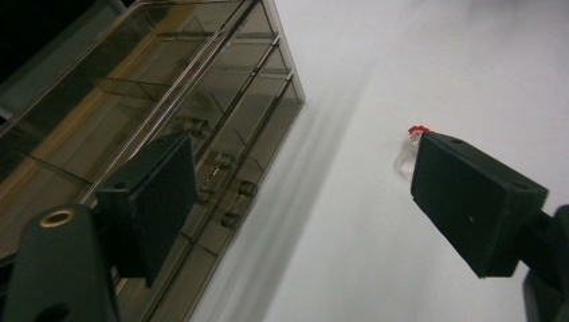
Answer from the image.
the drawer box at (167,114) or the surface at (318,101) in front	drawer box at (167,114)
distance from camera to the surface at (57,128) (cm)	21.5
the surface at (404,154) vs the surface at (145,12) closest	surface at (404,154)
